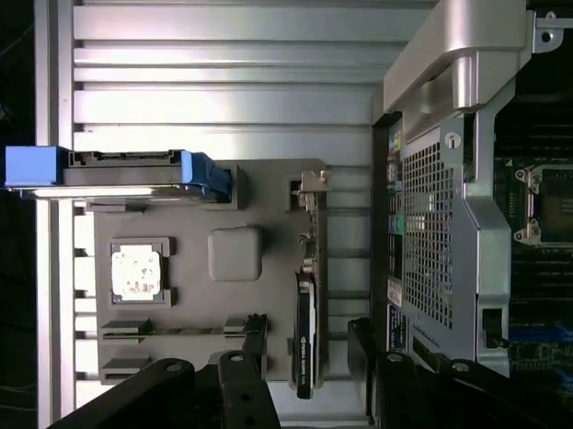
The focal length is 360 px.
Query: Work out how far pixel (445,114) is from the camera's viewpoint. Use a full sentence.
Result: Pixel (445,114) lies at roughly 0.211 metres from the camera.
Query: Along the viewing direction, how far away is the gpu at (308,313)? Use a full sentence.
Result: The scene depth at the gpu at (308,313) is 0.263 metres.
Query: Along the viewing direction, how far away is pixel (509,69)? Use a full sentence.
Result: In this image, the depth of pixel (509,69) is roughly 0.179 metres.
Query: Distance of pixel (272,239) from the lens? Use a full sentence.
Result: The scene depth at pixel (272,239) is 0.342 metres.
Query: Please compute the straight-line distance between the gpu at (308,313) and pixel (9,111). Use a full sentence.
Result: A string stretched from the gpu at (308,313) to pixel (9,111) would measure 1.344 metres.
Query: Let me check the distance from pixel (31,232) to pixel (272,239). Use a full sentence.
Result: A straight line from pixel (31,232) to pixel (272,239) would be 1.164 metres long.
